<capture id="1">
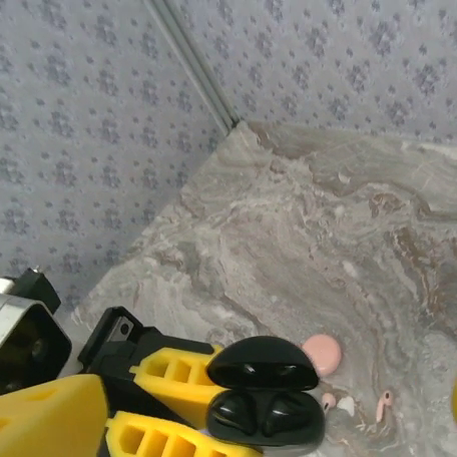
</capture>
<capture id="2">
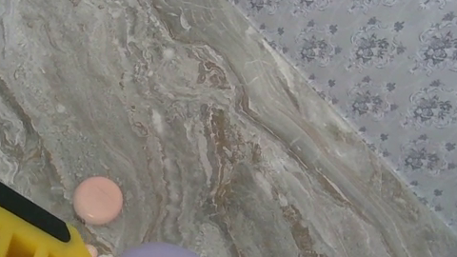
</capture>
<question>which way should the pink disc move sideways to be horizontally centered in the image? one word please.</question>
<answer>Right</answer>
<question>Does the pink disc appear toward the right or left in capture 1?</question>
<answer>Right</answer>
